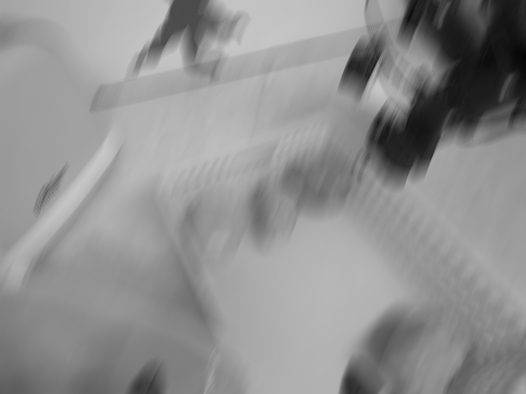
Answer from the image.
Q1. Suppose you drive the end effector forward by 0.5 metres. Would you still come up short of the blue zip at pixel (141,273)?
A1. No

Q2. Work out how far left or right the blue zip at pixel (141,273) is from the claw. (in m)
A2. 0.126 metres left

